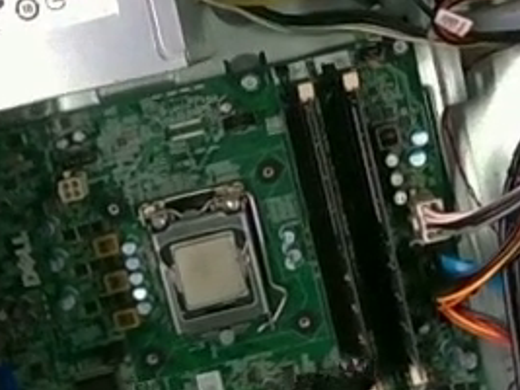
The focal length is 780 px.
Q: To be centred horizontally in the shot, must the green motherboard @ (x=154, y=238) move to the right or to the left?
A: right
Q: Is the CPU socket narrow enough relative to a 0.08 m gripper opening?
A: yep
